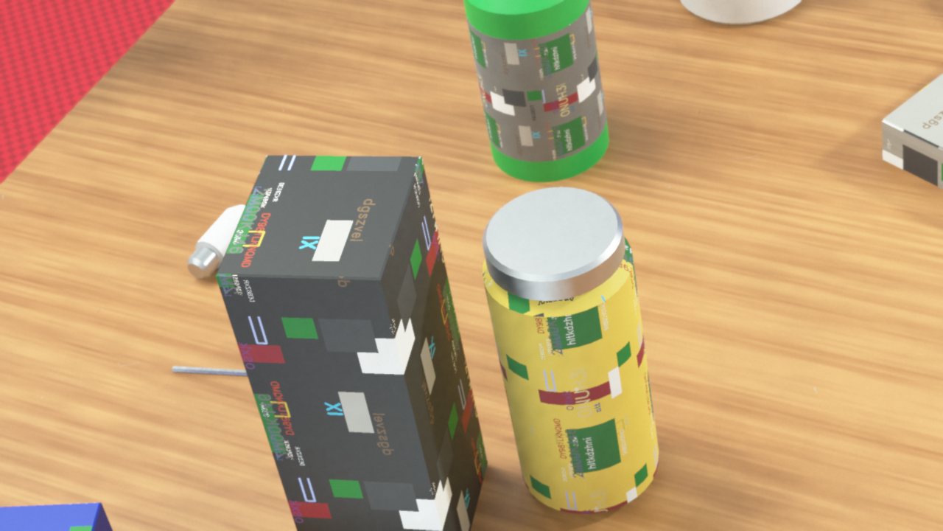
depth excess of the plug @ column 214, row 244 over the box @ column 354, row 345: 27.9 centimetres
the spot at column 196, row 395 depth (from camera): 103.9 centimetres
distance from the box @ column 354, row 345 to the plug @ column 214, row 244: 29.7 centimetres
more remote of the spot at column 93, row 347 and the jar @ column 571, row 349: the spot at column 93, row 347
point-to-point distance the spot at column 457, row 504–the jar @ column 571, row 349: 10.5 centimetres
